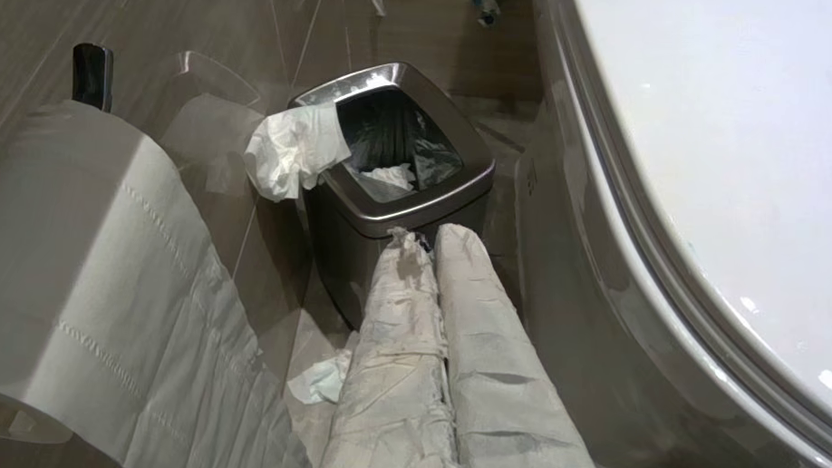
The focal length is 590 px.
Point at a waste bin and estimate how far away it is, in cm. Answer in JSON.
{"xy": [440, 190], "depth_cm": 59.5}
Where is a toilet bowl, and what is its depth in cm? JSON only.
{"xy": [734, 186], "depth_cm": 38.5}
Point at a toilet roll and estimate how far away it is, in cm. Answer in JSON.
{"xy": [66, 311], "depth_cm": 16.8}
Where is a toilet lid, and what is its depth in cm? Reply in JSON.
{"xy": [767, 62], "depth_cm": 45.0}
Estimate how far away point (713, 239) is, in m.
0.364
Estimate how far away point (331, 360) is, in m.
0.815
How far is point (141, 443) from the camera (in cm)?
20.5
